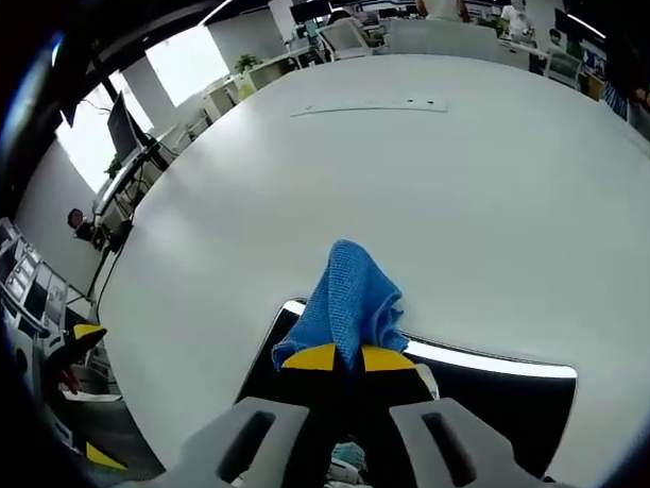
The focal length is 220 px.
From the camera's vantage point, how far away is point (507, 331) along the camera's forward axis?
103 millimetres

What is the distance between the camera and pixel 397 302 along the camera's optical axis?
5.62 inches

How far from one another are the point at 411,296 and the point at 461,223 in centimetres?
7.7

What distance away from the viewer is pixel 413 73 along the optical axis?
0.42 meters

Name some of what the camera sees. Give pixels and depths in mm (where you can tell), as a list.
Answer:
- mirror (494, 400)
- cloth (352, 296): 113 mm

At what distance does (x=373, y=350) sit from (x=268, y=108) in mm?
610

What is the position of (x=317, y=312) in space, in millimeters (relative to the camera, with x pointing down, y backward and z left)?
(37, -118, 4)

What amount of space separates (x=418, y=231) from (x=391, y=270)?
42mm

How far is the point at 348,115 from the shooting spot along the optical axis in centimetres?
33.0

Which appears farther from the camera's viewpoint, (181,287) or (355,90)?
(355,90)

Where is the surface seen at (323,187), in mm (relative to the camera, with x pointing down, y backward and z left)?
(-61, -235, 2)

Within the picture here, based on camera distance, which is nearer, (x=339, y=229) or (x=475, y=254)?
(x=475, y=254)

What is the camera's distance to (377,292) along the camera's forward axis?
0.12 metres

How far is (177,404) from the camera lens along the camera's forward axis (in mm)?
140

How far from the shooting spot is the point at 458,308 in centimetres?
12.6

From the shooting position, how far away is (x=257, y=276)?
19.5cm

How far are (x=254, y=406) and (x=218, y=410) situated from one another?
131mm
